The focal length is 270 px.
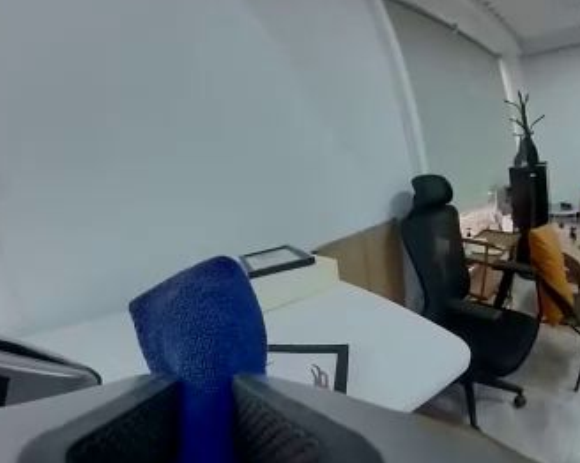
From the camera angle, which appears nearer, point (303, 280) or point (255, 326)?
point (255, 326)

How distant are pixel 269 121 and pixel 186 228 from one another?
1.670 ft

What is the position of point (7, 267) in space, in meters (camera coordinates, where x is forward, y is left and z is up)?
(0.480, 0.785, -0.102)

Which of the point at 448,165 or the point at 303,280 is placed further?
the point at 448,165

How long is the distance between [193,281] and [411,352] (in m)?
0.34

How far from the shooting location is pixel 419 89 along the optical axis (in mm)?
1889

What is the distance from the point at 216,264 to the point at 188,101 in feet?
2.76

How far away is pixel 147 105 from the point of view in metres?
0.71

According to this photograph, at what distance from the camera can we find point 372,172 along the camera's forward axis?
130.8 centimetres

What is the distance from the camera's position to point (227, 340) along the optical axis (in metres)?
0.11

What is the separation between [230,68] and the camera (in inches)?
34.39

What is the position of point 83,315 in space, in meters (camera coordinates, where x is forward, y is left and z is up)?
(0.613, 0.598, -0.257)

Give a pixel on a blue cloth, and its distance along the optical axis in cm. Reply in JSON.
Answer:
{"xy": [200, 318], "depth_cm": 11.1}

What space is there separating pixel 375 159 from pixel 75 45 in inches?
52.13

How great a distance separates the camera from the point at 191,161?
80.2 cm

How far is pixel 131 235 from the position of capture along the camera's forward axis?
69.8 cm

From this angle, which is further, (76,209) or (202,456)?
(76,209)

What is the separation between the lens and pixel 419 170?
150.1 cm
